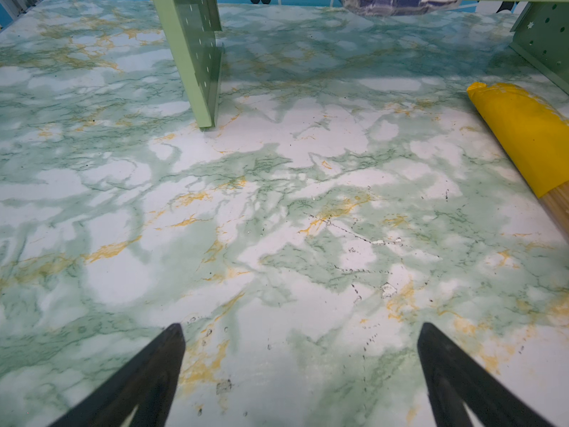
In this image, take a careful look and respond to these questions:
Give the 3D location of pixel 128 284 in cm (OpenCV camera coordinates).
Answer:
(-10.9, 4.6, 18.0)

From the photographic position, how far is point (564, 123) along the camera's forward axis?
214 millimetres

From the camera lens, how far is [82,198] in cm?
21.6

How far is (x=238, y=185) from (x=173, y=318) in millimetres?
109

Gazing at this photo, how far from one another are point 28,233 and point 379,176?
29.5 centimetres

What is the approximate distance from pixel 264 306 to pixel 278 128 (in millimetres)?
174

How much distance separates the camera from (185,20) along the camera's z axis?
179 mm

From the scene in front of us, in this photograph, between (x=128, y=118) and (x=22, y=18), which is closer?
(x=128, y=118)

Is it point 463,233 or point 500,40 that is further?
point 500,40

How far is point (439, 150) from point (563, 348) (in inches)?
6.93

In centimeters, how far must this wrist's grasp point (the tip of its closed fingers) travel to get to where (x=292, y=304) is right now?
7.6

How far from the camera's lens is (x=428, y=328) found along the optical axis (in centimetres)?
8.9

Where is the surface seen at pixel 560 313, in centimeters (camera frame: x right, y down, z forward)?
(20.1, 6.8, 16.4)

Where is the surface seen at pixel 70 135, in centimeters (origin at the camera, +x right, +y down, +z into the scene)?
(-21.6, -7.5, 25.4)

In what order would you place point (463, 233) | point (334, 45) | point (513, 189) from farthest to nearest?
point (334, 45) → point (513, 189) → point (463, 233)

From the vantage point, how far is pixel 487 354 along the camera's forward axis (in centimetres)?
15.4

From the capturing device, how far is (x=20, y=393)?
0.151 meters

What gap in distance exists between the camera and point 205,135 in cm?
25.5

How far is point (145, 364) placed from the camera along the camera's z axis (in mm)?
79

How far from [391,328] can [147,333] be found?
16.0cm

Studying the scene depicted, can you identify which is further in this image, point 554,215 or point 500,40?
point 500,40

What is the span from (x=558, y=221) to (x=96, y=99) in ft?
1.606

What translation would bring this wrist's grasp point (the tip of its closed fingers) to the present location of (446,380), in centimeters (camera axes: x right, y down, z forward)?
(4.7, 0.6, -2.0)

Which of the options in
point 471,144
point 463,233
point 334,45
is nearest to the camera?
point 463,233

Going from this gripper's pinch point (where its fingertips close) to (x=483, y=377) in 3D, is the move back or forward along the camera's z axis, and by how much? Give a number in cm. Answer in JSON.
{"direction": "back", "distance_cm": 3.1}

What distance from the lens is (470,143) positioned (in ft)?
0.822

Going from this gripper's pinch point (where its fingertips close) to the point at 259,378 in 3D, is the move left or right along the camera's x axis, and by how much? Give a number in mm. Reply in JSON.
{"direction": "left", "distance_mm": 20}
